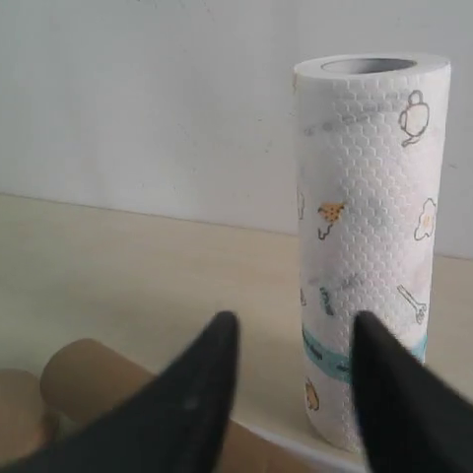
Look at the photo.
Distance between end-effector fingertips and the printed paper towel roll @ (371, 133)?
Roughly 142 mm.
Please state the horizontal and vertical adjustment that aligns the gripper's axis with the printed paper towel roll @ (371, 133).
Right by 37 mm, up by 27 mm.
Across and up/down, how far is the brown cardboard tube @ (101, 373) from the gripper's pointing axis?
Left by 125 mm, down by 132 mm.
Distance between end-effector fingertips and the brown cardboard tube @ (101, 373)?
Roughly 241 mm.
